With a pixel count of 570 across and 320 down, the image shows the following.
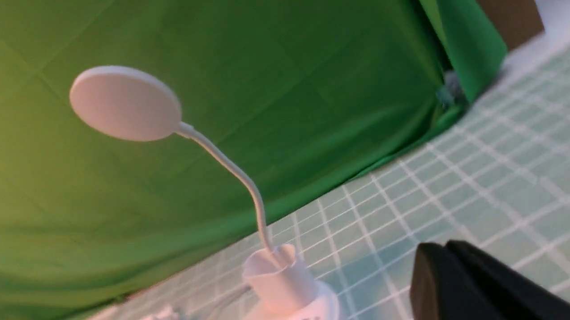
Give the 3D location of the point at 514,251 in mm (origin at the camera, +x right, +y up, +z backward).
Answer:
(223, -89, -396)

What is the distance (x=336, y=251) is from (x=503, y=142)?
0.866 feet

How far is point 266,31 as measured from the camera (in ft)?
1.904

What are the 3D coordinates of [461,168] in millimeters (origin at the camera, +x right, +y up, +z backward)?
(235, -12, -543)

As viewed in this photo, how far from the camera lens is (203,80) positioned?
1.971ft

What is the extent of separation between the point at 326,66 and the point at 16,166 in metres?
0.497

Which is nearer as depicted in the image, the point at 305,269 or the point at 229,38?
the point at 305,269

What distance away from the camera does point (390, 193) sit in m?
0.584

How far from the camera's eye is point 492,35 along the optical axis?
25.41 inches

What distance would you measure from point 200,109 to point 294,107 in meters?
0.144

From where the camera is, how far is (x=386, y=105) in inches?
25.48

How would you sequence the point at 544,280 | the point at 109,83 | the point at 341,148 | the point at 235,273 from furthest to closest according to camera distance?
1. the point at 341,148
2. the point at 235,273
3. the point at 544,280
4. the point at 109,83

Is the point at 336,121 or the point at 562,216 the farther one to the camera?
the point at 336,121

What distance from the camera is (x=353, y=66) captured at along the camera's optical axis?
61.4cm

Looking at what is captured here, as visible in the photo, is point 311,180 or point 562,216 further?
point 311,180

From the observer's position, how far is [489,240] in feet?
1.383

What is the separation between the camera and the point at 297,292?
43.2 cm

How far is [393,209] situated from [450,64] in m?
0.255

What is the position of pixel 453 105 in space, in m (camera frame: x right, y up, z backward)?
(0.266, 0.086, -0.644)

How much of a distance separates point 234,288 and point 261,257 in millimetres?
154

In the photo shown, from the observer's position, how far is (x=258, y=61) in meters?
0.597

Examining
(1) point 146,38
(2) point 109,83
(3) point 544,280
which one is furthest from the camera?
(1) point 146,38

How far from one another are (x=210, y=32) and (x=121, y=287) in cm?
48.2
